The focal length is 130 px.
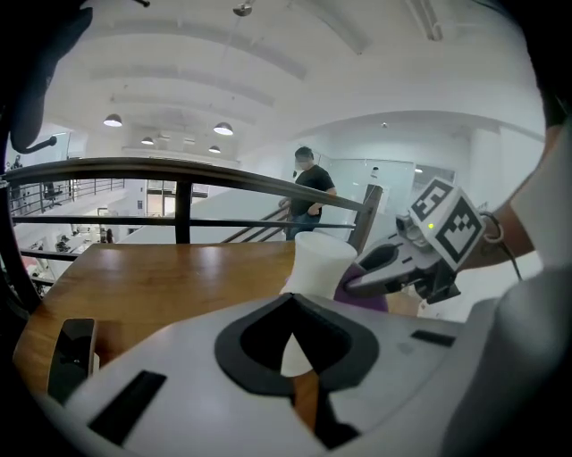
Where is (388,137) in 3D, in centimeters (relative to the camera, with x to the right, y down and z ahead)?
(240.5, -217.5, 243.2)

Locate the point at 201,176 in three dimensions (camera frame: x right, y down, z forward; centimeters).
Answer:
(-32.7, -19.2, 44.0)

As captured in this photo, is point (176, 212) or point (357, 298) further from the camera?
point (176, 212)

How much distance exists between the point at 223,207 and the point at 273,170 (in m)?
2.038

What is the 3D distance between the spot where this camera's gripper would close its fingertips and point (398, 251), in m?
0.151

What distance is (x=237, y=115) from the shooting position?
346.2cm

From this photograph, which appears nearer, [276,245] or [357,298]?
[357,298]

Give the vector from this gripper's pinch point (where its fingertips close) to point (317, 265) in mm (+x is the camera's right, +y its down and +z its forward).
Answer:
(18, -20, 3)

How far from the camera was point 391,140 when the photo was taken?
239.4 cm

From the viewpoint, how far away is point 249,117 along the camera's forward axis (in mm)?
3570

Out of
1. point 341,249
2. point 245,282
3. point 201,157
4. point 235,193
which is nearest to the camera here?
point 341,249

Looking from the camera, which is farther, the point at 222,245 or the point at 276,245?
the point at 276,245

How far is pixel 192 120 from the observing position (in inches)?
130.89

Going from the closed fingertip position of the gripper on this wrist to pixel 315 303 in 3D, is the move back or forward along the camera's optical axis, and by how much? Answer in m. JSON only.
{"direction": "back", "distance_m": 0.019}

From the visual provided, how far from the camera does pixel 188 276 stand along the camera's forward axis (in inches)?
11.16

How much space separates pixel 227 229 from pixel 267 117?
3559 mm

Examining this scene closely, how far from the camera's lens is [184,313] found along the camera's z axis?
18.9 cm

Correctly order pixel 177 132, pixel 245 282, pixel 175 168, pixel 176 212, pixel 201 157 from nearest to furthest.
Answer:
pixel 245 282 → pixel 175 168 → pixel 176 212 → pixel 177 132 → pixel 201 157

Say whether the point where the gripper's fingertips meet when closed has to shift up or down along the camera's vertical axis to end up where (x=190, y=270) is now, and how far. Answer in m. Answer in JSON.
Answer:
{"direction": "down", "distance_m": 0.064}

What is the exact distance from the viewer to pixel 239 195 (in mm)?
1957

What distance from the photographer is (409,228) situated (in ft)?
0.466

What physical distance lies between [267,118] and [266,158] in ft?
4.056

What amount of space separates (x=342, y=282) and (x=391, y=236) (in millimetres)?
108

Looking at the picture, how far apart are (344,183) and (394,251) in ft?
13.069

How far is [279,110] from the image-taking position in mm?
2828

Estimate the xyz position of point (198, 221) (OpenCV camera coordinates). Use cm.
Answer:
(-38.2, -2.3, 51.5)

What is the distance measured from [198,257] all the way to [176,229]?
209 mm
